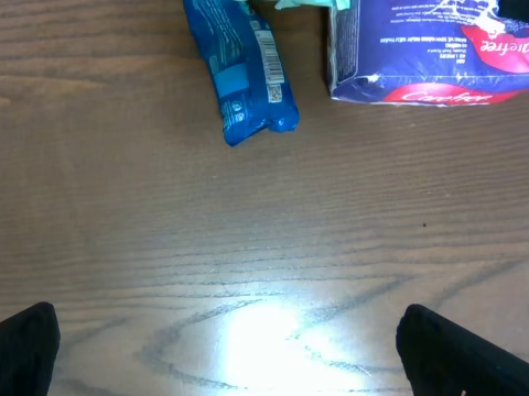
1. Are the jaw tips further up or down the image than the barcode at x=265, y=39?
down
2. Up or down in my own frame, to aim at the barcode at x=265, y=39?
up
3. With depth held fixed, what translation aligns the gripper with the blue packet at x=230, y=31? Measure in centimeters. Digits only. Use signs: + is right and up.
(+0.4, +6.8)
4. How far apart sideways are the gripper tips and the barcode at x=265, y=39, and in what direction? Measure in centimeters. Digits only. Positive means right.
+2.6
